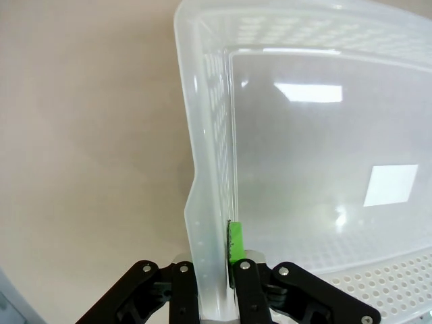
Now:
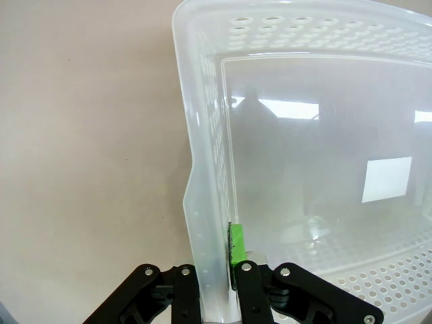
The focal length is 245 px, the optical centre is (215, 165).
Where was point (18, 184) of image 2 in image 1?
[69, 202]
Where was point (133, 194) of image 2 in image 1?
[231, 198]
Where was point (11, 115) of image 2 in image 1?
[52, 121]
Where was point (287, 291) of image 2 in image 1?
on the gripper
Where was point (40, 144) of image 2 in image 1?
[101, 153]
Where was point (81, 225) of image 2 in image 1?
[160, 238]
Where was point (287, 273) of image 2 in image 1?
on the gripper
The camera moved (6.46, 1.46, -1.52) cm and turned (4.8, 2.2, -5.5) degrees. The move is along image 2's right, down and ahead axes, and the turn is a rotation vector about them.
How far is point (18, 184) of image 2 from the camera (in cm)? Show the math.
In image 1: (69, 202)
Lens distortion: too large to triangulate
Depth by eye ≈ 19.0 cm
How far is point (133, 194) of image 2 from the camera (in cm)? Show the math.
In image 1: (231, 198)
Lens distortion: small
Corrected for the turn = (231, 198) rotated by (-4.8, -2.2, 5.5) degrees = (217, 220)
Shift in x = 217 - 133 = 84 px
Pixels from centre = 217 - 215 = 2 px
Depth = (focal length · move right - pixels from centre · move ahead) / shift = (245 · 6.46 - 2 · (-1.52)) / 84 = (1582.7 - (-3.04)) / 84 = 1585.74 / 84 = 18.9 cm
